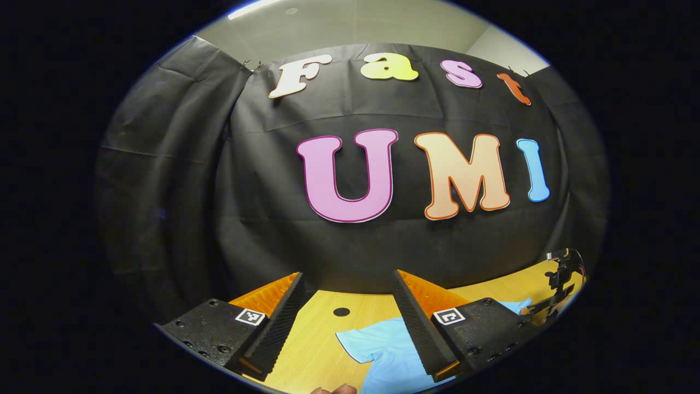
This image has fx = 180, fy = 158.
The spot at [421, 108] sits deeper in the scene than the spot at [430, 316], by 42.8 centimetres.
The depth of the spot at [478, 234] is 44.0 centimetres.
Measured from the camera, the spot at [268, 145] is 59.1 centimetres away.
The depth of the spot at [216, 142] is 58.2 centimetres.
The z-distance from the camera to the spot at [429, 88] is 49.8 centimetres.
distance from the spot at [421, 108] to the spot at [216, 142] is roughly 86.2 centimetres
